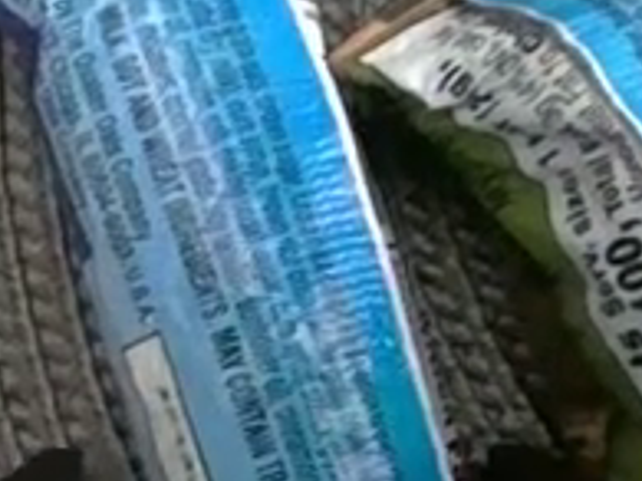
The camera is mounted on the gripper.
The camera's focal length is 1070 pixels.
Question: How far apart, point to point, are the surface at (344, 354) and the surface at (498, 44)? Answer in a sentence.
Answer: In the real scene, the surface at (344, 354) and the surface at (498, 44) are separated by 3.1 cm, point to point.

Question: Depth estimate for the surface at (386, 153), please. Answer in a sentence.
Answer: The image puts the surface at (386, 153) at a depth of 11.6 cm.

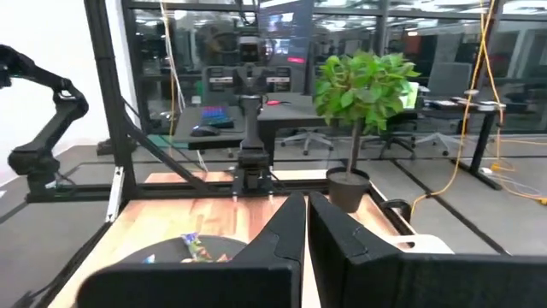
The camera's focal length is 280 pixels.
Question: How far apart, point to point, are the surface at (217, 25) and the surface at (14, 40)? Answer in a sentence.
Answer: In the real scene, the surface at (217, 25) and the surface at (14, 40) are separated by 195.5 cm, point to point.

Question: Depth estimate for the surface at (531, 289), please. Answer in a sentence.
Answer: The image puts the surface at (531, 289) at a depth of 3.6 cm.

